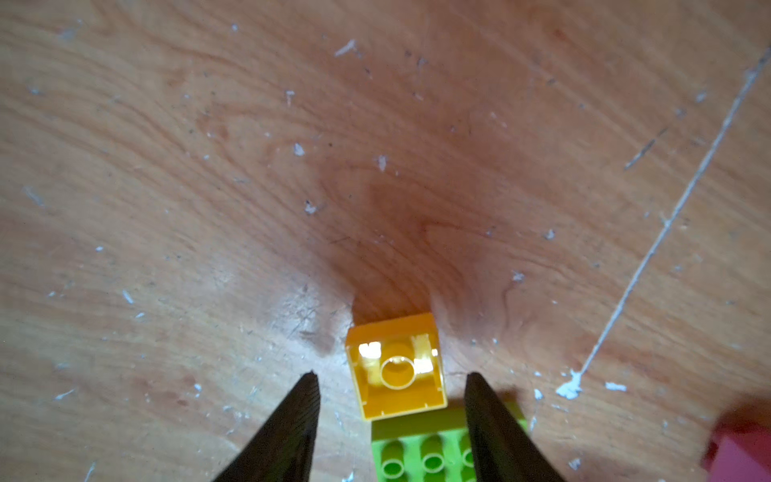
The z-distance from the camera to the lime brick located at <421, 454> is 11 centimetres.
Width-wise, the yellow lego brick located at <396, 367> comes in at 3 centimetres.
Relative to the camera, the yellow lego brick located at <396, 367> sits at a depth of 10 centimetres.
